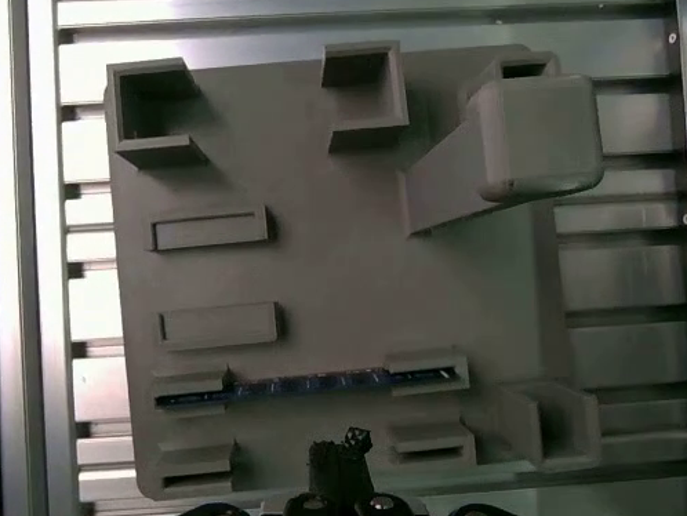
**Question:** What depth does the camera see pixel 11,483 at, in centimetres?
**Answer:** Approx. 25.7 cm

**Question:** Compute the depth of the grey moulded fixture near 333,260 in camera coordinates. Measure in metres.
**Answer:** Approx. 0.268 m

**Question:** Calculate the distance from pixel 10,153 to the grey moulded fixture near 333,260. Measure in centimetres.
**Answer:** Approx. 17.0 cm

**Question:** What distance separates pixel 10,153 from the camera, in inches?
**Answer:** Approx. 10.2 in

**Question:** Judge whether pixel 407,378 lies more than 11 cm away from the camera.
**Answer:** Yes

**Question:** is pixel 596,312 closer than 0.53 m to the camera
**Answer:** Yes

